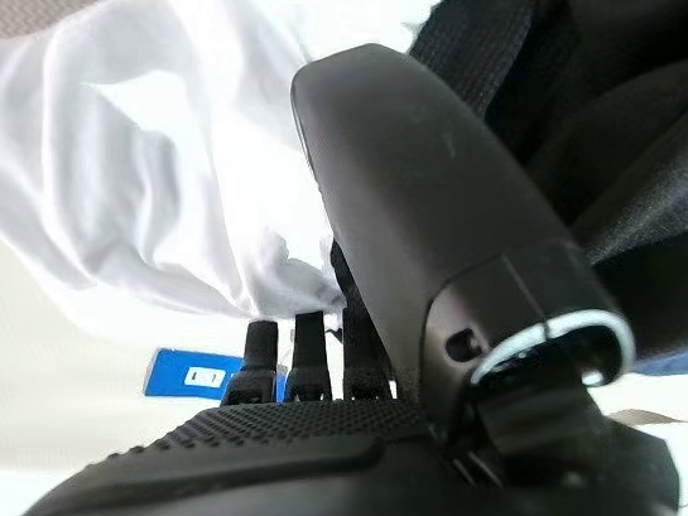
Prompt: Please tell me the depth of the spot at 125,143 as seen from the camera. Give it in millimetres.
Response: 113 mm

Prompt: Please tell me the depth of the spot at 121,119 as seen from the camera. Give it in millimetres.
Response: 110 mm

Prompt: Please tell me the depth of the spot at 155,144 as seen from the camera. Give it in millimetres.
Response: 114 mm

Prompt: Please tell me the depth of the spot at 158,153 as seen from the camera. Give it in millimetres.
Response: 116 mm

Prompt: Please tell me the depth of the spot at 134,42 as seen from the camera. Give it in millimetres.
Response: 102 mm

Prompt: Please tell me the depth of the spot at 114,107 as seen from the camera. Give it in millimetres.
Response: 109 mm

